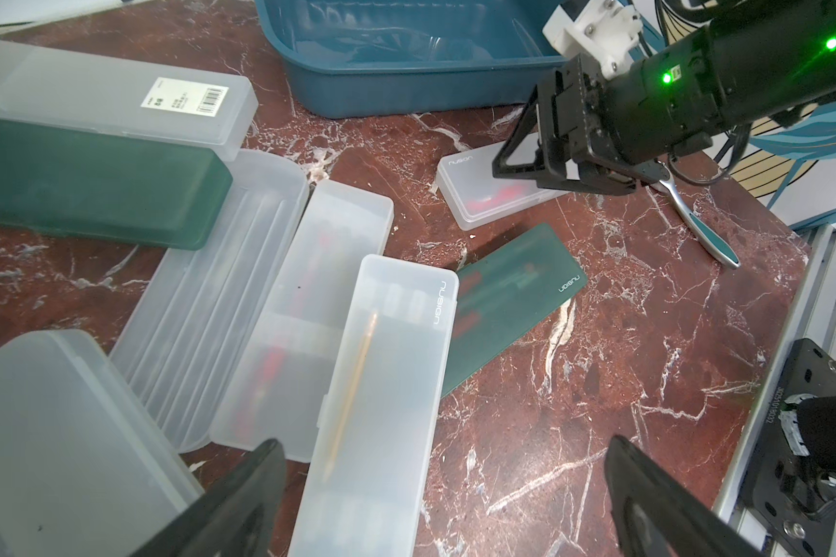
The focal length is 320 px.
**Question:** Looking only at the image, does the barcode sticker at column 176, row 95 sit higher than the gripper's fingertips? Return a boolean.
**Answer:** True.

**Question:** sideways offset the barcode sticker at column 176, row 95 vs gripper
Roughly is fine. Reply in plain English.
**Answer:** The side offset from the fingertips to the barcode sticker at column 176, row 95 works out to 22 centimeters to the left.

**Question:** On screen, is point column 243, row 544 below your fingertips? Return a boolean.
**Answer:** True.

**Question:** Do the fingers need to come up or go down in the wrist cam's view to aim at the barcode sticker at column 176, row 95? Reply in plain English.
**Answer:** To aim directly at the barcode sticker at column 176, row 95, the end effector must shift, in its own camera frame, up.

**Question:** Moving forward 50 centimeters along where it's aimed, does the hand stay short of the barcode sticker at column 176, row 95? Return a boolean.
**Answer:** False

